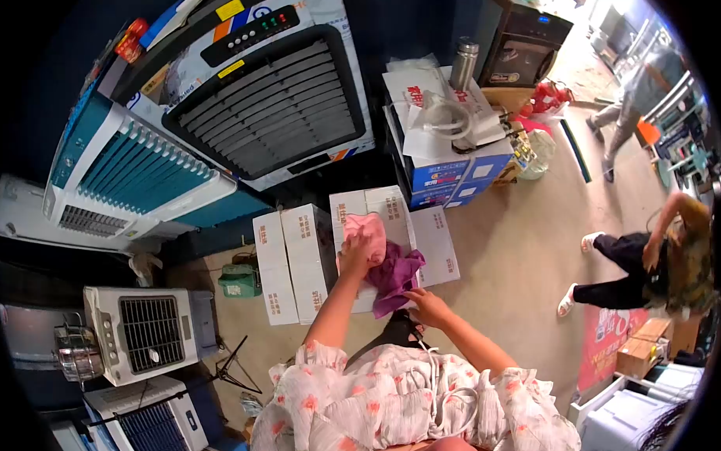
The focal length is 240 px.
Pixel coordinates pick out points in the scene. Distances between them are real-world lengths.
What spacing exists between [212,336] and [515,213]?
2.170 m

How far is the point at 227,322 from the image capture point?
128.9 centimetres

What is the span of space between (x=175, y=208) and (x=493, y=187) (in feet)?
5.865

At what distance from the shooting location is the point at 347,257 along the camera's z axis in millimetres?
589

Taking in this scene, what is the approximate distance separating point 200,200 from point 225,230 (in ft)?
1.827

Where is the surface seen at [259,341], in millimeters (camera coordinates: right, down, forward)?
(-724, 815, 1457)

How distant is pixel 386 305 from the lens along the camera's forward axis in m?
0.618

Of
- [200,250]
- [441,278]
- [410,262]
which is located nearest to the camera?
[410,262]

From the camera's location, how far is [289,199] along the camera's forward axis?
1426 millimetres

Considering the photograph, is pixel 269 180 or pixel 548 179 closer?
pixel 269 180

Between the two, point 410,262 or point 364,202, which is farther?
point 364,202

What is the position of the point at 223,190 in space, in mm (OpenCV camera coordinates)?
(-618, -163, 957)

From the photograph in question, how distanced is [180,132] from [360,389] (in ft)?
2.523

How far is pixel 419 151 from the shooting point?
0.697m

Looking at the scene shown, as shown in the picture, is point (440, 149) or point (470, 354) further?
point (440, 149)

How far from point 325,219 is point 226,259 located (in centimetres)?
109.3

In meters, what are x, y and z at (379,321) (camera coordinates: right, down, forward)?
(0.095, 0.472, 1.123)

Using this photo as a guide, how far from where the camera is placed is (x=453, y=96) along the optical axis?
0.762 m

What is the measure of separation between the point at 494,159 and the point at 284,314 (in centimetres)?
85.6

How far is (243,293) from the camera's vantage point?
134.1 centimetres

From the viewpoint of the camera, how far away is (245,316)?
52.66 inches

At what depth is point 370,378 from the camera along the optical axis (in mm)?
252

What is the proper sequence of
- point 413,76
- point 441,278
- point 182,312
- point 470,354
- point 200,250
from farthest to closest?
point 200,250 → point 182,312 → point 441,278 → point 413,76 → point 470,354
